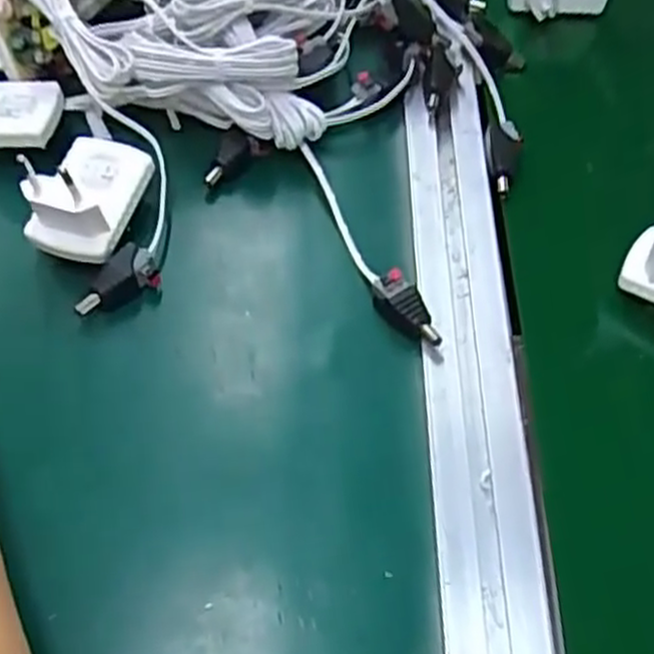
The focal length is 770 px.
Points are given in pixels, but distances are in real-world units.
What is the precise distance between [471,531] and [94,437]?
154 millimetres

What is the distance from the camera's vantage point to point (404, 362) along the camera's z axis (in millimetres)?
333

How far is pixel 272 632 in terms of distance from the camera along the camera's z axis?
0.266 metres

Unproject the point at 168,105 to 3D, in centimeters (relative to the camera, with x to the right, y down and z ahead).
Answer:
(-7.9, -10.9, 40.9)

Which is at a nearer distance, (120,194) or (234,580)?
(234,580)

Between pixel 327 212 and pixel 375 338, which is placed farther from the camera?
pixel 327 212

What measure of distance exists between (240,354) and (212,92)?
135 mm

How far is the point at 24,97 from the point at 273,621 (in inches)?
10.90

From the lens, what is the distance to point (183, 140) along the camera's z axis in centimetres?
40.3

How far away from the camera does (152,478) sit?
29.8cm

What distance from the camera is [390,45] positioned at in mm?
433

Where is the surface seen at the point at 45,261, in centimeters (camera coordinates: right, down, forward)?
(-12.5, -2.7, 35.4)

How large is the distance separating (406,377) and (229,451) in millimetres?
81

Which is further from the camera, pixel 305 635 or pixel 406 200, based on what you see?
pixel 406 200

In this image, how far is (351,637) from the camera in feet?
0.867

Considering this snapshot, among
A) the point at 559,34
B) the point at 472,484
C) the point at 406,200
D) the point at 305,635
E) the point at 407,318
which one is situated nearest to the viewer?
the point at 305,635

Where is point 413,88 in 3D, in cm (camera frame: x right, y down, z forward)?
(4.7, -12.6, 43.1)

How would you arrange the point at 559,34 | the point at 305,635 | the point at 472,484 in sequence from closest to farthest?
the point at 305,635
the point at 472,484
the point at 559,34

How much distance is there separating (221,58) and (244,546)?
227 mm

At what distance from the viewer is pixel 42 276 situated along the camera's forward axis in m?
0.352

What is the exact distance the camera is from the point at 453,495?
298 mm

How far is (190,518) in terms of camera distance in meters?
0.290

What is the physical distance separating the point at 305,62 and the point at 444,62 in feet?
0.267
